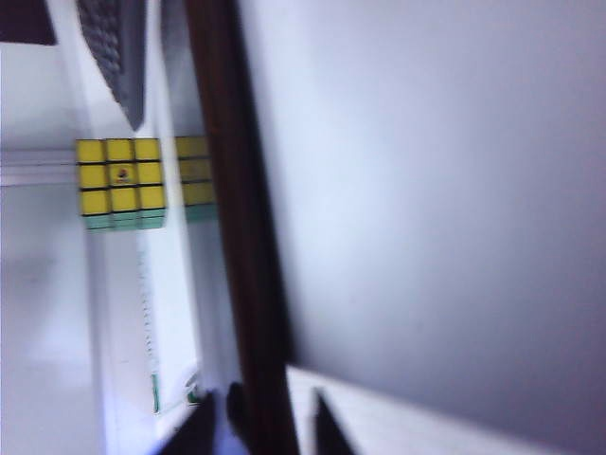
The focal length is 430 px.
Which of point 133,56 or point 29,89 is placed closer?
point 133,56

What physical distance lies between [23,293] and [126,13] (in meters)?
0.67

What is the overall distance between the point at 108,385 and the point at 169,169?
0.63 meters

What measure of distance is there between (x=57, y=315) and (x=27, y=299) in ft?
0.19

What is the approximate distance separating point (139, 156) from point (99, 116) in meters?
0.50

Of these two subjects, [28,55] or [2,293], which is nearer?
[28,55]

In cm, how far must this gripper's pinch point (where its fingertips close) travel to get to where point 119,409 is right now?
79.6

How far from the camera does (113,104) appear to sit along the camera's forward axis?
0.71 m

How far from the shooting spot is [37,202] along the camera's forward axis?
0.85 m

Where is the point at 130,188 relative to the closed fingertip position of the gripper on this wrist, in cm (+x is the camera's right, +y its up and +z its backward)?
(-12.3, 6.5, -22.3)

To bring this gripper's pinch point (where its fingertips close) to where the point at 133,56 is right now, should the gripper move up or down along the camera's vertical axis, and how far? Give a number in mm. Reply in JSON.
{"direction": "up", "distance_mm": 181}

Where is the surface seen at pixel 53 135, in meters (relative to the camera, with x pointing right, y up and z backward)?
(-0.460, 0.164, -0.781)

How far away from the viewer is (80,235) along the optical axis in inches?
33.84

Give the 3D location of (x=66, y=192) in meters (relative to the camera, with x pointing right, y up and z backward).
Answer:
(-0.489, 0.067, -0.877)

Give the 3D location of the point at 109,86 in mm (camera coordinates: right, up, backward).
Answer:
(-219, 153, -476)

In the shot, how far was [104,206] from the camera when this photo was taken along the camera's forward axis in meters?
0.31

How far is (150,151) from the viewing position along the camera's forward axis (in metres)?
0.33

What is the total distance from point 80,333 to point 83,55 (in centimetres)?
49.3

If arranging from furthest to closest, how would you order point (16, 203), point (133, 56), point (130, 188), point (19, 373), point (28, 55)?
point (16, 203)
point (19, 373)
point (28, 55)
point (133, 56)
point (130, 188)

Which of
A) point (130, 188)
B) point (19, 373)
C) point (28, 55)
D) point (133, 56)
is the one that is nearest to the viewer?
point (130, 188)

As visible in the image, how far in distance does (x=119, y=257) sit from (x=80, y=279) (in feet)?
0.26

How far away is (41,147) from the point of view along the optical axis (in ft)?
2.67

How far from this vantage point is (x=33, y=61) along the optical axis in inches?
23.35

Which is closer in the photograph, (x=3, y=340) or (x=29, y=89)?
(x=29, y=89)

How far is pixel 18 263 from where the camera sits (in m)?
0.81

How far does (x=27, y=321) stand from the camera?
2.558 feet
